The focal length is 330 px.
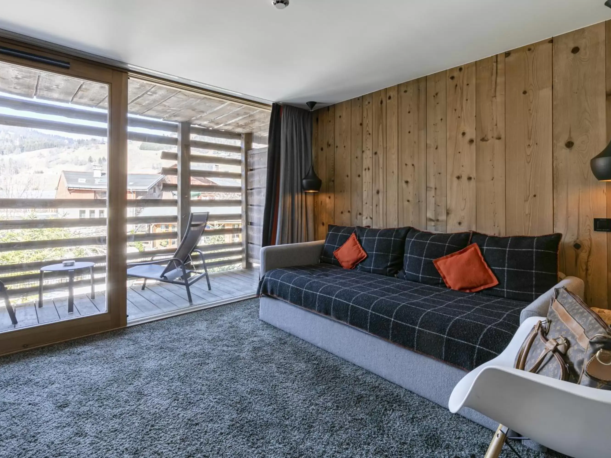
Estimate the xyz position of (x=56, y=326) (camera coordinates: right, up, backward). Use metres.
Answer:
(-2.01, -0.79, -2.61)

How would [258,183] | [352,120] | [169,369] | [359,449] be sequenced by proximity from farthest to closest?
[258,183] > [352,120] > [169,369] > [359,449]

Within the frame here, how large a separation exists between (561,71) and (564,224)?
107 centimetres

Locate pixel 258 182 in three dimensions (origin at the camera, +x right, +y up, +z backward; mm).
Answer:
(-681, 679, -4815)

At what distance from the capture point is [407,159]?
3.29 meters

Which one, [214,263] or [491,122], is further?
[214,263]

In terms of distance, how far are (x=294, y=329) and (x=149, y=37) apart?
2499 millimetres

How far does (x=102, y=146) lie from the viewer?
2806mm

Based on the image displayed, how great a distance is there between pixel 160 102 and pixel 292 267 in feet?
8.36

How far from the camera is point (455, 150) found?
295cm

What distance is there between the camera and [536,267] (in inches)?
86.9

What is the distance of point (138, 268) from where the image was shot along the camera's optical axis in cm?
369

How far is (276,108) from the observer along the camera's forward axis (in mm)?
3936

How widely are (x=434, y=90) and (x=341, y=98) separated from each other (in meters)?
1.08

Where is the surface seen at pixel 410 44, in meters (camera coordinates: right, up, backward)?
(0.79, 1.39, -2.51)

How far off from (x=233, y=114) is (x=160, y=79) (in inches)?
56.4

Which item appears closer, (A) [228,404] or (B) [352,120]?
(A) [228,404]

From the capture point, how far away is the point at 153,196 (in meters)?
4.32

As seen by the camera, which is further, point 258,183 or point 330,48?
point 258,183

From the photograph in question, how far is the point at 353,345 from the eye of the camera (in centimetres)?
233

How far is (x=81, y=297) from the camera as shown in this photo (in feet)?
9.21

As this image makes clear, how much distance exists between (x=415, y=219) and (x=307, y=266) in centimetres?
115

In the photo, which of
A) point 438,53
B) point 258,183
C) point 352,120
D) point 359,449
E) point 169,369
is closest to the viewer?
point 359,449
